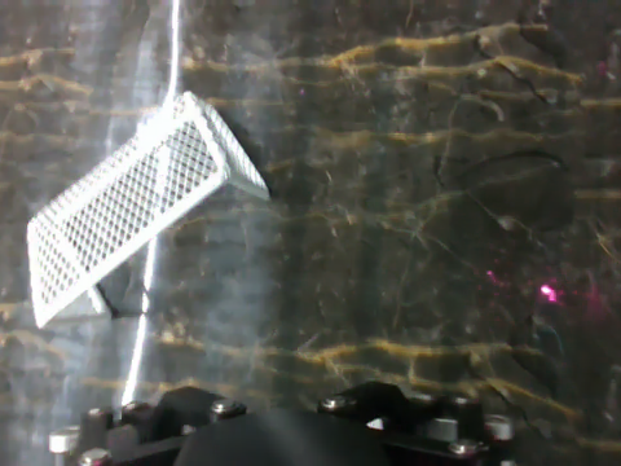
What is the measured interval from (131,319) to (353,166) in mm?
144

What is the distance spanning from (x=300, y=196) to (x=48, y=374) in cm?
17.3

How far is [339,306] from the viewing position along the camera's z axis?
287mm

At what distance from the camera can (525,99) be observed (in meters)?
0.274

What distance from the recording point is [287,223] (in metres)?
0.296

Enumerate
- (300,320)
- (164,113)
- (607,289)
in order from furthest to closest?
1. (164,113)
2. (300,320)
3. (607,289)

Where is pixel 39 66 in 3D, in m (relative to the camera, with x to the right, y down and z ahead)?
(-0.159, -0.097, 0.338)

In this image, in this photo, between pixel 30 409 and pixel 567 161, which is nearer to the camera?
pixel 567 161

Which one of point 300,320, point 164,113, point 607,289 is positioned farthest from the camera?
point 164,113

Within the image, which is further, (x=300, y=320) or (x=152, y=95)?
(x=152, y=95)

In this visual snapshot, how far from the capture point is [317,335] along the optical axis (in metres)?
0.289

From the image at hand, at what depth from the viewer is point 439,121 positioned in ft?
0.926

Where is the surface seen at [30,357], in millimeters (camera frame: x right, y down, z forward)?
(-157, 70, 325)

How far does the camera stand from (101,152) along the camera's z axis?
12.76 inches

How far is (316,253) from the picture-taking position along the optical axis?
29.2 cm

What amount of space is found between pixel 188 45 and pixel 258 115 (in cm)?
5.8

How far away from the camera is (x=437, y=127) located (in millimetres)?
282

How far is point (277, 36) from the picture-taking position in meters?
0.305

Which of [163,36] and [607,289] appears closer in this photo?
[607,289]

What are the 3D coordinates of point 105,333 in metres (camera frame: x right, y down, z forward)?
(-0.111, 0.054, 0.315)

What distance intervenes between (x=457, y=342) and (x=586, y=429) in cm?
6.4

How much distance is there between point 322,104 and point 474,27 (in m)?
0.080
